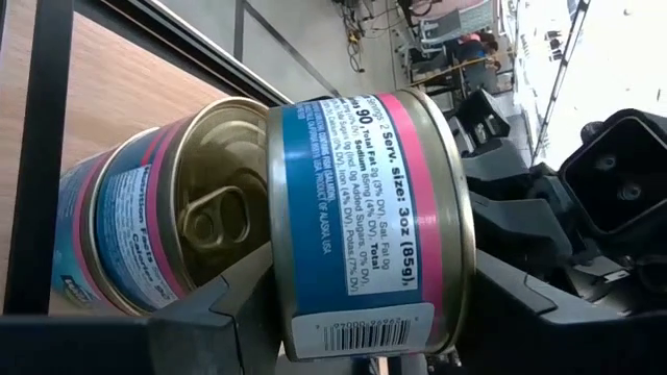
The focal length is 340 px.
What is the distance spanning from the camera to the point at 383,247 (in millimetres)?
73

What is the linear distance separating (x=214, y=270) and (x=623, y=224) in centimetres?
17.6

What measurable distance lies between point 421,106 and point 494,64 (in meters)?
5.108

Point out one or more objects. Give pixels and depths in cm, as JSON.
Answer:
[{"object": "blue-and-pink tin", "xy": [365, 219], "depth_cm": 7.3}]

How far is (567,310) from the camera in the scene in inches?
2.37

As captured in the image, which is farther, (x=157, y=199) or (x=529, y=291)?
(x=157, y=199)

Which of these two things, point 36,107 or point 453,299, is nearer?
point 453,299

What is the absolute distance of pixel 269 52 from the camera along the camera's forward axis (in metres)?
2.270

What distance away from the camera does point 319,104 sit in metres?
0.089

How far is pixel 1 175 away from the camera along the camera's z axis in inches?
5.03

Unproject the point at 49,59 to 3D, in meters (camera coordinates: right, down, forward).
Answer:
(-0.126, -0.058, 0.147)

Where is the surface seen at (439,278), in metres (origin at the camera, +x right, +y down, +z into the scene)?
(0.023, 0.019, 0.074)

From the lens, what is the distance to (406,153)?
0.078m

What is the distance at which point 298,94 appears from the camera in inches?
100.72

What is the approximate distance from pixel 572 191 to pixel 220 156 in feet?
0.553

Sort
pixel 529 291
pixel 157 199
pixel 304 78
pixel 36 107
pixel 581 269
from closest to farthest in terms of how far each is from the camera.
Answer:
pixel 529 291
pixel 157 199
pixel 36 107
pixel 581 269
pixel 304 78

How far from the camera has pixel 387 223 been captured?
0.240ft

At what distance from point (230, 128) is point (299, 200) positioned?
58 millimetres
